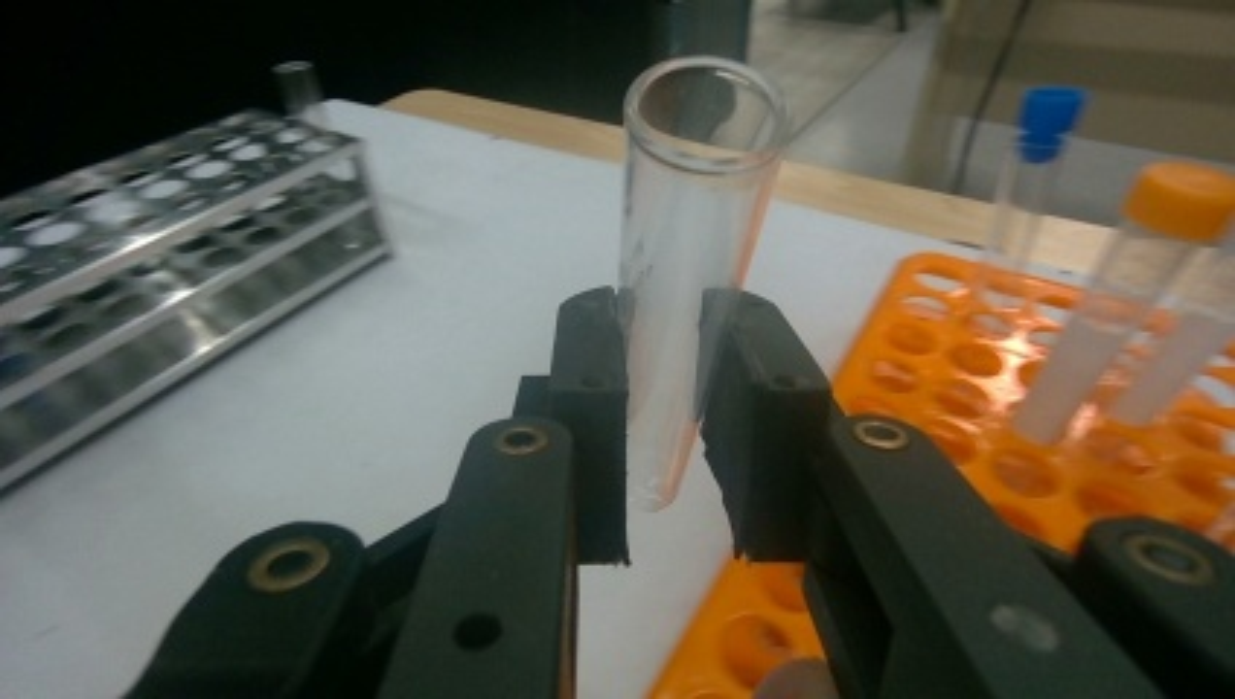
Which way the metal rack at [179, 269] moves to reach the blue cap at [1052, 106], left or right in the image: right.
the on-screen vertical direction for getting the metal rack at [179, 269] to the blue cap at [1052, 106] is up
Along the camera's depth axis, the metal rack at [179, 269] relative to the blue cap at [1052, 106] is farther.
